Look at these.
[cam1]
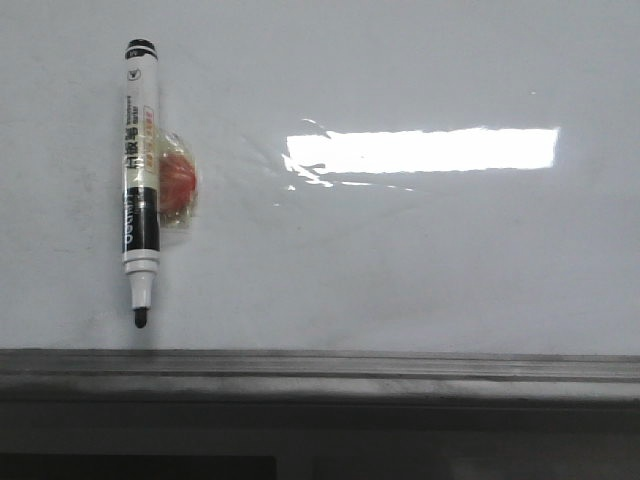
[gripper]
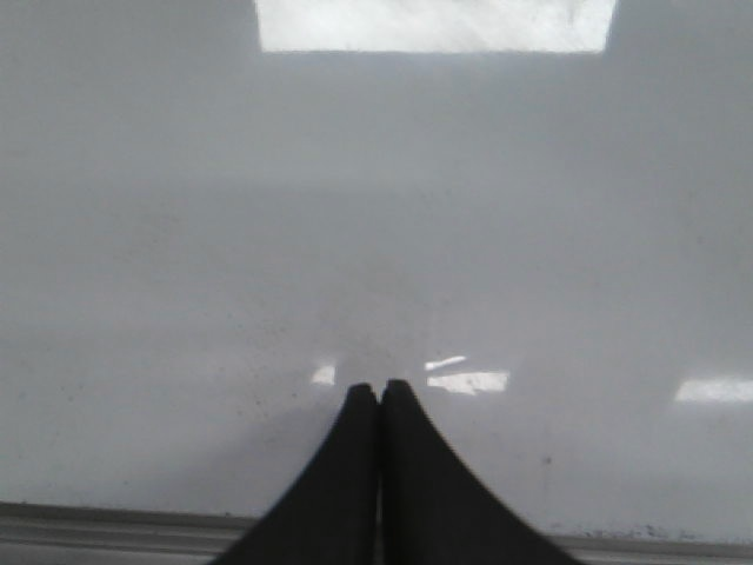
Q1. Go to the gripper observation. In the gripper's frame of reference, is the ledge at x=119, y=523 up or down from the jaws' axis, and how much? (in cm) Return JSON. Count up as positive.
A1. {"up_cm": -3}

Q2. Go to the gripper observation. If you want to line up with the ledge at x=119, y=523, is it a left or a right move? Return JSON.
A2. {"answer": "left"}

